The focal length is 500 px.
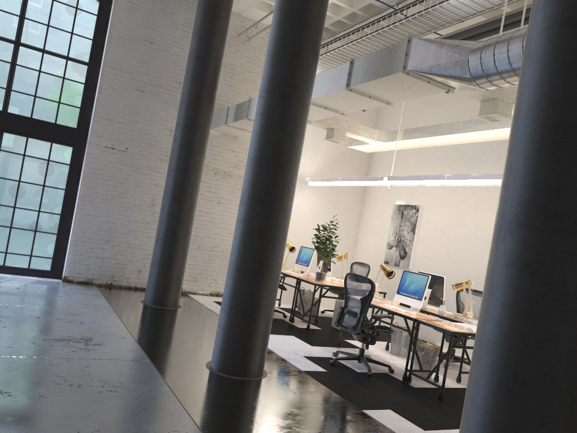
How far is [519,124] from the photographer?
2.24m

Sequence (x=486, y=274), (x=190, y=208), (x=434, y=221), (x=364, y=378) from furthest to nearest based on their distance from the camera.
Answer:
(x=434, y=221)
(x=190, y=208)
(x=364, y=378)
(x=486, y=274)

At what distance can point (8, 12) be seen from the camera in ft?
25.4

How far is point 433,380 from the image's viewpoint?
5907 mm

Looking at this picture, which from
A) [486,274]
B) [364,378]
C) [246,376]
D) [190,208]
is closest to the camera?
[486,274]

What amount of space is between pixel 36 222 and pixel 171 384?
17.1ft

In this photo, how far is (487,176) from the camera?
19.4 ft

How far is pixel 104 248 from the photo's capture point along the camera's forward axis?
835cm

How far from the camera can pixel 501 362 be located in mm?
2108

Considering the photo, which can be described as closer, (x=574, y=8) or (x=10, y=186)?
(x=574, y=8)

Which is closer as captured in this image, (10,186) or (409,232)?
(10,186)

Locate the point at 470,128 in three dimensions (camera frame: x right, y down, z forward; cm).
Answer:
(234, -123, 644)

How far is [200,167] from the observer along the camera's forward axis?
763 cm

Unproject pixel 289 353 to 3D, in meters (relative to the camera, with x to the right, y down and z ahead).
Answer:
(0.01, 1.54, 5.96)

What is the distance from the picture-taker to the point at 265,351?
4.88 meters

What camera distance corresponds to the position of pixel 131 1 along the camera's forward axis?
326 inches

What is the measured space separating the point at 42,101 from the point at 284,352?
5655 millimetres

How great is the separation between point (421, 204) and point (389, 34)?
3.15 meters

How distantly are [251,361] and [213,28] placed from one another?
5121 millimetres

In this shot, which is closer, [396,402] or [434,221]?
[396,402]

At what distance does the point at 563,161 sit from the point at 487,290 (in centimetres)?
64

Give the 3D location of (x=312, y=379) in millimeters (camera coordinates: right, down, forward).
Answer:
(243, 1574, 5080)

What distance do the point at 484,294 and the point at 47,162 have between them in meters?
7.70
